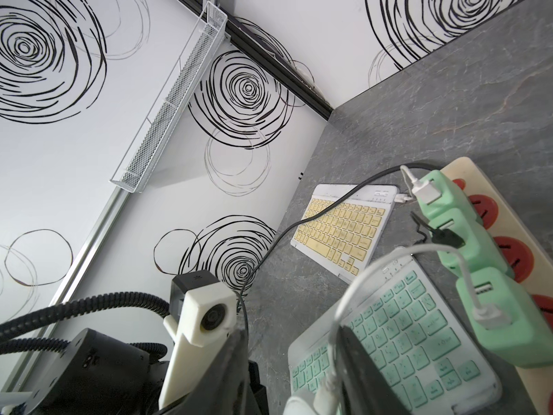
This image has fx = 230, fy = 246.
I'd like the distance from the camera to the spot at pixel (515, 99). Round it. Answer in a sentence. In camera coordinates, the spot at pixel (515, 99) has a depth of 9 inches.
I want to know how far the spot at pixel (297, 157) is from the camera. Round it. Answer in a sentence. The spot at pixel (297, 157) is at a depth of 29 inches.
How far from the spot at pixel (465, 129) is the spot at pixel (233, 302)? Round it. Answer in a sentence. The segment joining the spot at pixel (233, 302) and the spot at pixel (465, 129) has a length of 13 inches.
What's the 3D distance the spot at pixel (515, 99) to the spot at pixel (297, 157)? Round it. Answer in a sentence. The vector from the spot at pixel (515, 99) to the spot at pixel (297, 157) has a length of 21 inches.
